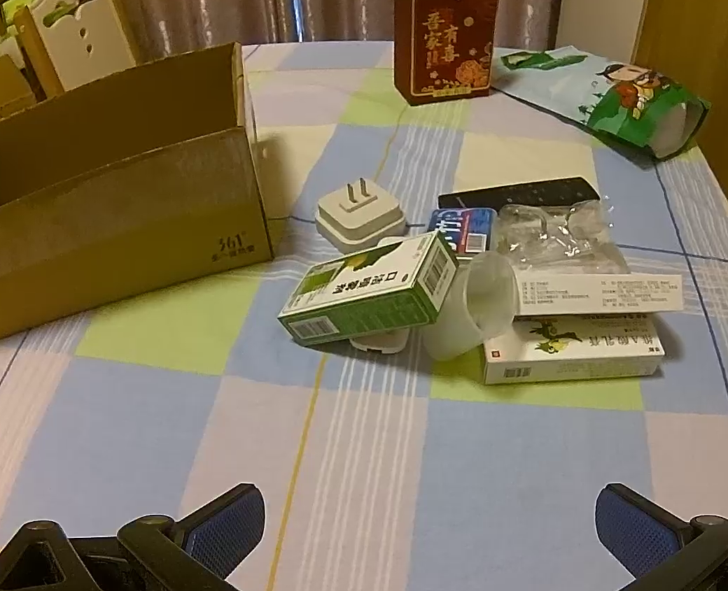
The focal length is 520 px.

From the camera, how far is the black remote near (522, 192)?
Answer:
46.4 cm or so.
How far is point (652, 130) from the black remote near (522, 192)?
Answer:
About 18.4 cm.
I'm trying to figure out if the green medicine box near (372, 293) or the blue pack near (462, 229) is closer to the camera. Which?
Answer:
The nearer one is the green medicine box.
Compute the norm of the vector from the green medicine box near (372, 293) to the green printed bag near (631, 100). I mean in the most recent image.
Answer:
41.4 cm
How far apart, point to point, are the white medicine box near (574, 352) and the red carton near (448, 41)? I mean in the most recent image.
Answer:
The distance is about 41.6 cm.
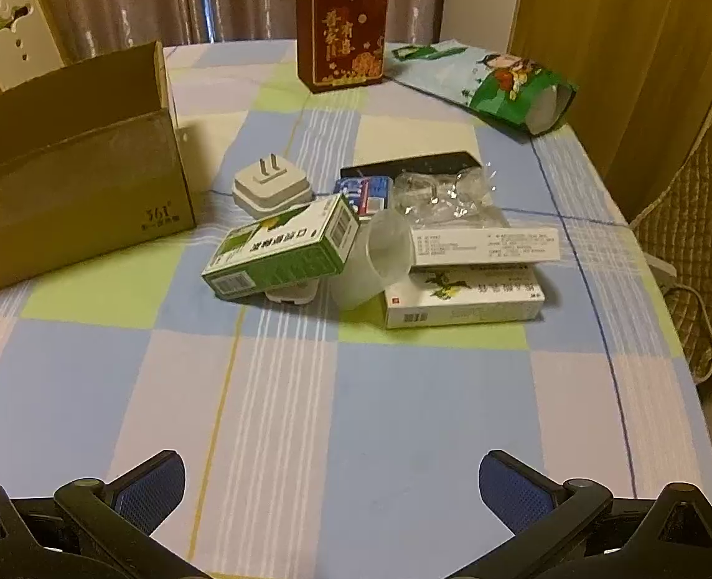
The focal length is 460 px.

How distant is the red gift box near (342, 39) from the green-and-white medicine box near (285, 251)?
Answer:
40.0 cm
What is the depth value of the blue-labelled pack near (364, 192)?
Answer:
39.7 cm, roughly.
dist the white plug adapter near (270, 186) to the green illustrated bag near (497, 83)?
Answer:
Around 34.3 cm.
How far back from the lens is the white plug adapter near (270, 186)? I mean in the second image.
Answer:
Its depth is about 42.6 cm.
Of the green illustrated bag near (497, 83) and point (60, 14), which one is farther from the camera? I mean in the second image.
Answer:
Point (60, 14) is more distant.
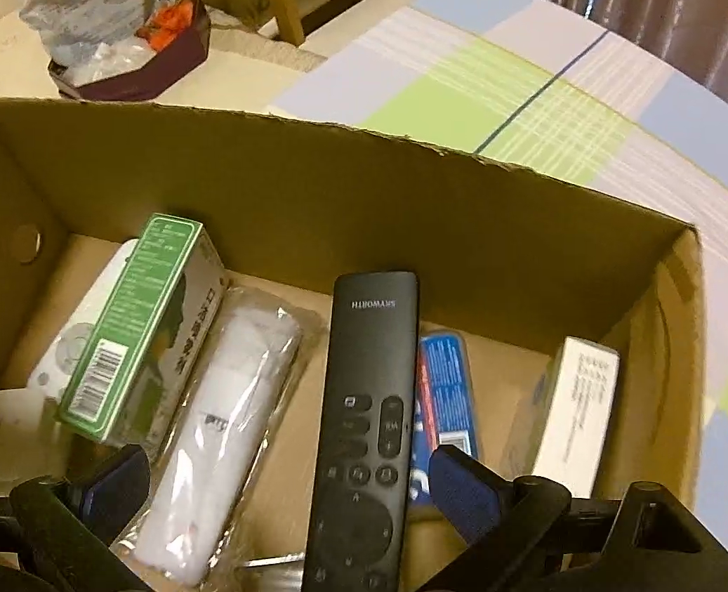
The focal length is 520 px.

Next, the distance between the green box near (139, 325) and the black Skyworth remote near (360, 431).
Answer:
My estimate is 10.9 cm.
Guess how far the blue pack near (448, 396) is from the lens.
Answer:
The blue pack near (448, 396) sits about 23.0 cm away.
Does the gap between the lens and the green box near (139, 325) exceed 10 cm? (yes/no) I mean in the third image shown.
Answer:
yes
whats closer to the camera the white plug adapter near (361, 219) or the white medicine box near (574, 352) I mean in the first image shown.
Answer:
The white medicine box is closer.
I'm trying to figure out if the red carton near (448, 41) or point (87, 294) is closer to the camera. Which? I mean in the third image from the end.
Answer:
Point (87, 294) is the nearer one.
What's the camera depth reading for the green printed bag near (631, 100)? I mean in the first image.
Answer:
That's 50.7 cm.
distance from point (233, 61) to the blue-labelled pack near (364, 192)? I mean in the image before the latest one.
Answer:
Somewhere around 46.4 cm.
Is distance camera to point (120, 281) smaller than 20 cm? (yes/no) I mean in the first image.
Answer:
no
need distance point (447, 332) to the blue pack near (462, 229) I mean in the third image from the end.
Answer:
Roughly 9.9 cm.
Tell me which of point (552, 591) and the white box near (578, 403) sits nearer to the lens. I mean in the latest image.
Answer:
Point (552, 591) is closer to the camera.
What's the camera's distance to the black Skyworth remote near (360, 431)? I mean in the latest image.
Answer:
Looks like 20.8 cm.
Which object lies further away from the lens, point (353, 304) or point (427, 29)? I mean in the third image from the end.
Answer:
The more distant is point (427, 29).
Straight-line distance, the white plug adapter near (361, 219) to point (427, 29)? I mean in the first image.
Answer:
roughly 27.9 cm
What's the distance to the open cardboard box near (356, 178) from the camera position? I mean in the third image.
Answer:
It's about 19.4 cm away.
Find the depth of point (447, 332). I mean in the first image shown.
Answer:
Close to 32.6 cm.
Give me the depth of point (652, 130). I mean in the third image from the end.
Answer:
Approximately 48.5 cm.
